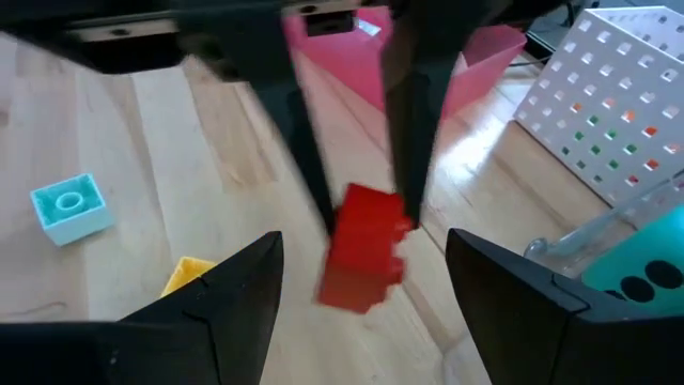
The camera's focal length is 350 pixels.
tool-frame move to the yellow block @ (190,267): left 94mm, down 53mm and forward 72mm
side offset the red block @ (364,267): left 3mm
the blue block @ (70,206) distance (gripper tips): 205mm
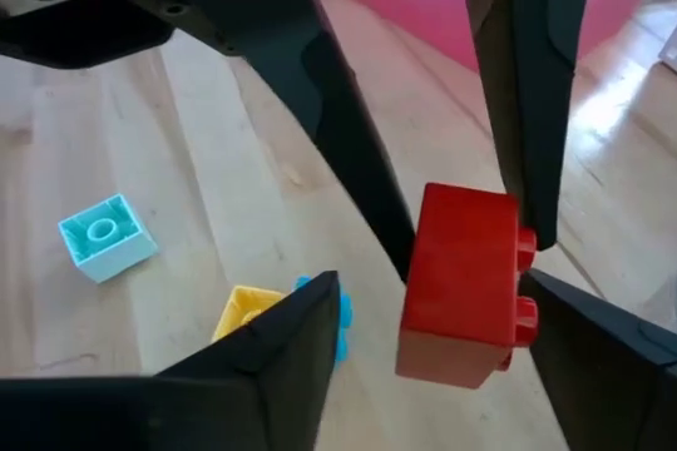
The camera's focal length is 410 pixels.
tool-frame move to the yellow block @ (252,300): left 78mm, down 43mm and forward 68mm
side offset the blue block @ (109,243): left 157mm
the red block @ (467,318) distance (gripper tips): 39mm
